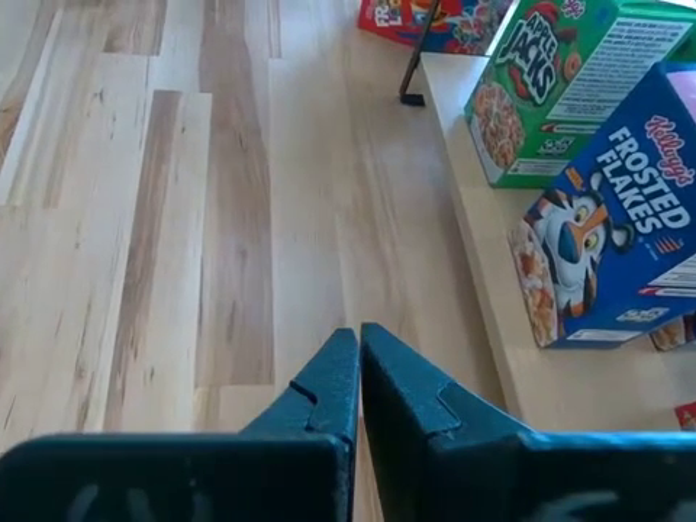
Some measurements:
Q: distance camera the surface at (35, 287)
(in cm)
A: 25.6 centimetres
Q: Camera distance of the surface at (392, 369) in cm?
A: 8.0 centimetres
Q: Please tell me the depth of the surface at (28, 268) as seen from the camera. (in cm)
A: 26.1 centimetres
Q: what is distance of the surface at (373, 205) to the camera
(in cm)
A: 33.7 centimetres
Q: Which sits further from the lens, the surface at (661, 161) or the surface at (424, 398)?
A: the surface at (661, 161)
Q: Please tell me the depth of the surface at (528, 71) as seen from the camera. (in cm)
A: 26.0 centimetres
Q: Please estimate how far the surface at (528, 71) lies from the surface at (28, 268). (in cm)
A: 30.4 centimetres
